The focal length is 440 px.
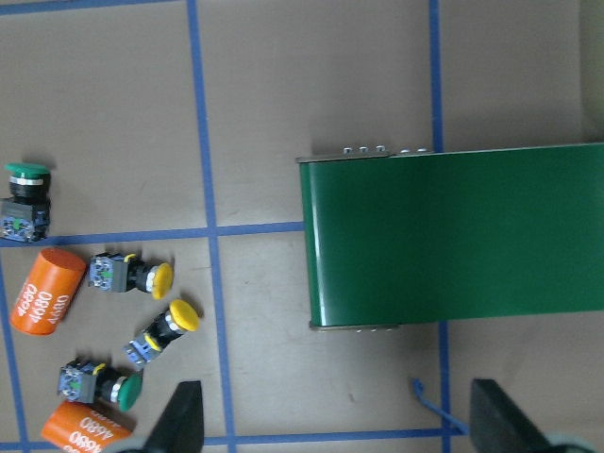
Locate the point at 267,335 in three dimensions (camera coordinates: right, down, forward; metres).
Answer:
(-0.043, 0.122, 0.485)

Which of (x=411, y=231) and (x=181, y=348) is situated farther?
(x=181, y=348)

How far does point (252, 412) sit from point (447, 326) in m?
0.241

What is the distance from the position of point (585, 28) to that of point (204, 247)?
0.448m

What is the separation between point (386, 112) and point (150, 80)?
246mm

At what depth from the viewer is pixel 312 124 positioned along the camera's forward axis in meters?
0.452

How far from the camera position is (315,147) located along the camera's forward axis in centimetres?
45.5

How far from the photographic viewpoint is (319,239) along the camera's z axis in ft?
1.308

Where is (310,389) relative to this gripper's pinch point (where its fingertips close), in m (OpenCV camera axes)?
(-0.007, 0.126, 0.331)

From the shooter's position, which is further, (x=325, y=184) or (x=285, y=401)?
(x=285, y=401)

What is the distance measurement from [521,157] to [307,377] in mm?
315

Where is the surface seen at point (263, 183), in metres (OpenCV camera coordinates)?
(-0.045, -0.045, 0.462)

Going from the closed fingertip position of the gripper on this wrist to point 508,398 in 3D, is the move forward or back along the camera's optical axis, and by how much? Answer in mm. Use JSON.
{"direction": "back", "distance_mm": 31}

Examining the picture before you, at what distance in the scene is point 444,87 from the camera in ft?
1.453

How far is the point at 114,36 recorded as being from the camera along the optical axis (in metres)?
0.448

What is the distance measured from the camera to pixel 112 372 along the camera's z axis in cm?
48.7

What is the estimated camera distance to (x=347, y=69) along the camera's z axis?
44.4 centimetres

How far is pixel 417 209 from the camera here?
15.33 inches

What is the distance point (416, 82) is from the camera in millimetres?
443

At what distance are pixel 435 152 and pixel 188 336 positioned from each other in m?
0.334

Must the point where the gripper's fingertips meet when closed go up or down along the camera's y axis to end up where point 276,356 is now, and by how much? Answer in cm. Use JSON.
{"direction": "down", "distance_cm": 8.7}

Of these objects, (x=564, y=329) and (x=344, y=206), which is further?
(x=564, y=329)

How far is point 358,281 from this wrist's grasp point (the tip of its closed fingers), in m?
0.242

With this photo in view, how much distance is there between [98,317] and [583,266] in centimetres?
49.6

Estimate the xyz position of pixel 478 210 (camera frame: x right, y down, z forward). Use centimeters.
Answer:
(15.2, -1.3, 38.6)
